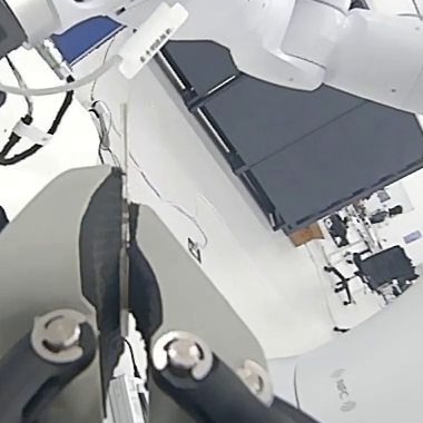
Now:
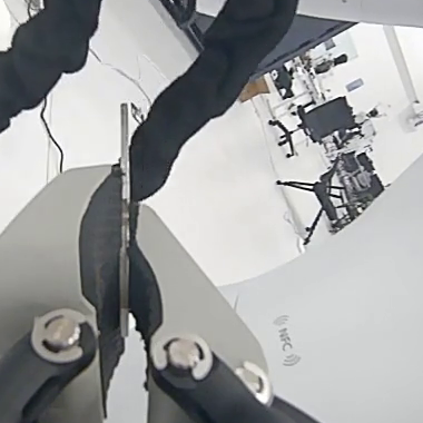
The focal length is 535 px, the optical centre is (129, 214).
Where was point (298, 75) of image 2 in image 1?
[353, 224]
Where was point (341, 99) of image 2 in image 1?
[397, 248]
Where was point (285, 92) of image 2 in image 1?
[340, 241]
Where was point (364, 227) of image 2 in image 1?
[407, 296]
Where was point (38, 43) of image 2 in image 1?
moved
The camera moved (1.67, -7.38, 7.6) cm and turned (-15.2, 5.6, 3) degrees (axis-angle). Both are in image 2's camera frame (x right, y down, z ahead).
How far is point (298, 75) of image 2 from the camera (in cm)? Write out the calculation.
In image 1: (353, 224)
Lens distortion: small
Without the rotation = (353, 224) rotated by (15.2, -5.6, -3) degrees = (296, 71)
Parallax in y = 71 - 75 = -4 px, too small to triangulate
Estimated depth ≈ 594.8 cm
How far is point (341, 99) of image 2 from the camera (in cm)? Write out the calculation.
In image 1: (397, 248)
Lens distortion: small
Without the rotation = (397, 248) rotated by (15.2, -5.6, -3) degrees = (337, 93)
Parallax in y = 93 - 99 = -6 px, too small to triangulate
Estimated depth ≈ 573.2 cm
